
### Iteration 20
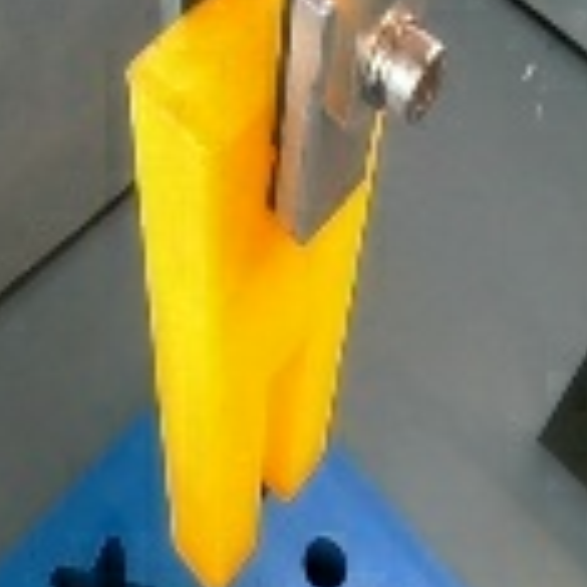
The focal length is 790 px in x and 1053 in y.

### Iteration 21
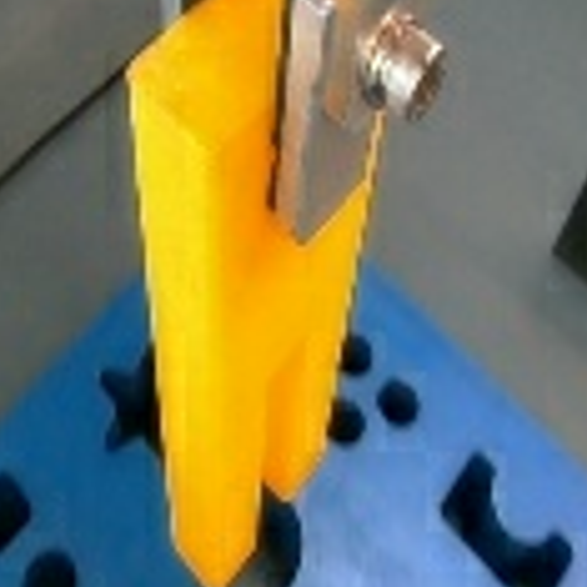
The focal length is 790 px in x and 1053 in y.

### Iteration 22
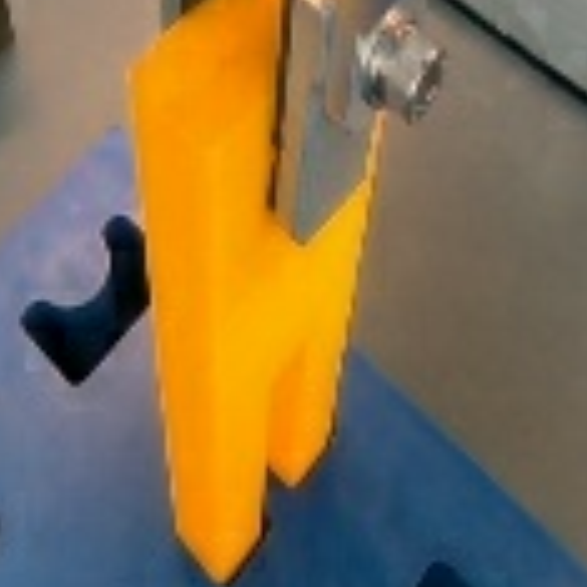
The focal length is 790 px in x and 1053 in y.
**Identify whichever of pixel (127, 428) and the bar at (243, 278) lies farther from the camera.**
pixel (127, 428)

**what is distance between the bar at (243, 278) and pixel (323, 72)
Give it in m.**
0.041

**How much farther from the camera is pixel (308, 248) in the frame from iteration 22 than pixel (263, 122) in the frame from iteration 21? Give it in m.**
0.032

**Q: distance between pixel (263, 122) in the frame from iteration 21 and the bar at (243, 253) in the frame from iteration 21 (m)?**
0.022

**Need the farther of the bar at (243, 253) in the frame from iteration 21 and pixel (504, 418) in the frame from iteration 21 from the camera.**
pixel (504, 418) in the frame from iteration 21

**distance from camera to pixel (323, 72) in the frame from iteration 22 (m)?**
0.114

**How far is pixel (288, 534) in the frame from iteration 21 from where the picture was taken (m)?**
0.352

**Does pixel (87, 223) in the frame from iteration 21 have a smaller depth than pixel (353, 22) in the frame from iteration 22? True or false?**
false

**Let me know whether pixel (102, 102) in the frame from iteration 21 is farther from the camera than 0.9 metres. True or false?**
false

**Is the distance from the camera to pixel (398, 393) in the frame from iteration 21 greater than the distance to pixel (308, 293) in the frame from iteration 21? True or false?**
true

